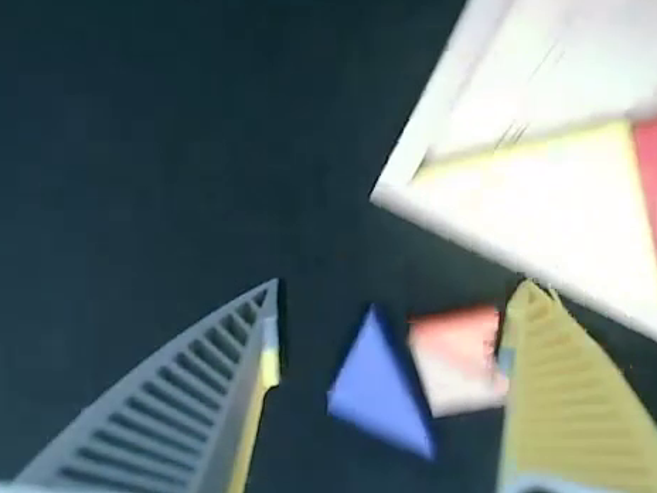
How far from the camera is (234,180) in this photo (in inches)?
9.31

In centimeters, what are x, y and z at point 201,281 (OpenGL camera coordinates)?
(-5.1, -1.4, -25.7)

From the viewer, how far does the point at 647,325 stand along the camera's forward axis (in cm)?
22.9

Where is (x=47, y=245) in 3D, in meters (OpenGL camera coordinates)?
(-0.115, 0.000, -0.263)

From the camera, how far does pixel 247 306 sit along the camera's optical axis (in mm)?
121

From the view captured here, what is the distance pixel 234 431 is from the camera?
0.331 feet

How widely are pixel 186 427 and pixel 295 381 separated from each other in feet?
0.585

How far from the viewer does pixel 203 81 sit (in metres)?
0.223

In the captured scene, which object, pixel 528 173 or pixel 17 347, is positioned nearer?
pixel 528 173

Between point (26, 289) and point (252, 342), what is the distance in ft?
0.652

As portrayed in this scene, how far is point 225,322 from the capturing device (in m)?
0.116

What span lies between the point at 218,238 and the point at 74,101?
0.073m

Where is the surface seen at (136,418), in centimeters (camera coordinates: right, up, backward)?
(-2.7, -2.4, -9.2)

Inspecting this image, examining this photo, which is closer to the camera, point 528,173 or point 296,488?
point 528,173

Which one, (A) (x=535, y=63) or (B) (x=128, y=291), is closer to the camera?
(A) (x=535, y=63)

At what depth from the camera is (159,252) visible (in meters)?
0.255

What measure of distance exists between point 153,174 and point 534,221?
0.140 metres

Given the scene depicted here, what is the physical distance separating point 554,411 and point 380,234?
0.472ft

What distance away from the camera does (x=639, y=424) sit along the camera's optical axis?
0.092 metres

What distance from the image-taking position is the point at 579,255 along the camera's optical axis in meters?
0.222

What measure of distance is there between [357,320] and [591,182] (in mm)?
99
